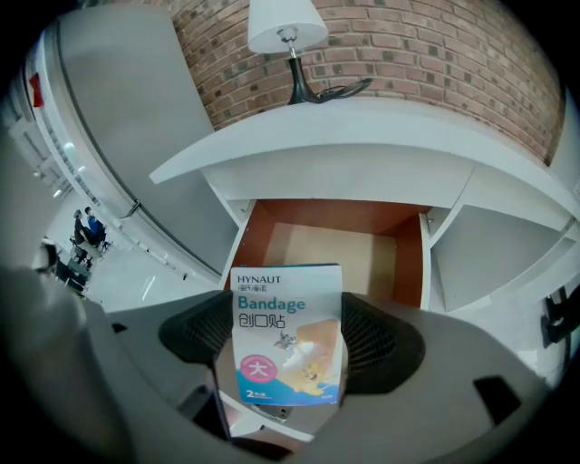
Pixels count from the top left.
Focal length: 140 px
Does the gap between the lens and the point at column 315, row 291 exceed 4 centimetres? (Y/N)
Y.

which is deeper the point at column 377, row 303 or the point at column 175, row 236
The point at column 175, row 236.

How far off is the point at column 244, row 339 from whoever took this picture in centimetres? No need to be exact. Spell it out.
Eight centimetres.

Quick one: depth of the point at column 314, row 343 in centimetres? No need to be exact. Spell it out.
Eight centimetres.

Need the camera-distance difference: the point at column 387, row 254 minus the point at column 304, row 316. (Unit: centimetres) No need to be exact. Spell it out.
Fifteen centimetres.

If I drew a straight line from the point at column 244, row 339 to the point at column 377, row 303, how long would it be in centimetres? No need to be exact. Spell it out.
Ten centimetres.

